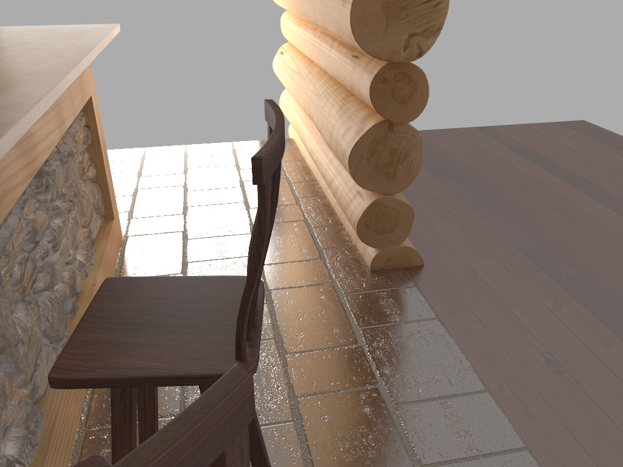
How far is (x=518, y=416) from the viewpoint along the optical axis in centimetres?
212

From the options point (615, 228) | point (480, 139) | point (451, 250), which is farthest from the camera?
point (480, 139)

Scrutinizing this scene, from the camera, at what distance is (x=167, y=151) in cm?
504

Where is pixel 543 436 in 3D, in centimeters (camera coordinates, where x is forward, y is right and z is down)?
(203, 87, 77)

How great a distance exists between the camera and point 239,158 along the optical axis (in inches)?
191

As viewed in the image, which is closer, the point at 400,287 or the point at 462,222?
the point at 400,287

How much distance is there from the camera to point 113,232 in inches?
125

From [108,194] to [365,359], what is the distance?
1814 mm

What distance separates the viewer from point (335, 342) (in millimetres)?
2533

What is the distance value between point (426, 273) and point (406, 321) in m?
0.49

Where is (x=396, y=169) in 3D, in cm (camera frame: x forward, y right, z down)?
(285, 45, -34)

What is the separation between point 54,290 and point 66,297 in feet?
0.19

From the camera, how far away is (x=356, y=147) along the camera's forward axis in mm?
2745

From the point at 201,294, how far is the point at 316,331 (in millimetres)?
1324

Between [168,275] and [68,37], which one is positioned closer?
[68,37]

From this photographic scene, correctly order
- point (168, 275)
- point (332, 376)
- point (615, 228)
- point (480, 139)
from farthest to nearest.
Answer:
1. point (480, 139)
2. point (615, 228)
3. point (168, 275)
4. point (332, 376)

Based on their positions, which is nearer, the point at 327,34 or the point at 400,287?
the point at 400,287

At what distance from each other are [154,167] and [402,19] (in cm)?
287

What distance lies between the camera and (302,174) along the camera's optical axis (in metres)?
4.48

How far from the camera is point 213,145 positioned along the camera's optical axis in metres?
5.18

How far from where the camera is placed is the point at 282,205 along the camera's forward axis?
3.92 m

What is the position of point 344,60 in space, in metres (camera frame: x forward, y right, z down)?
(3.03, 0.19, -0.97)

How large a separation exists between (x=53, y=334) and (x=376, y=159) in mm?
1699
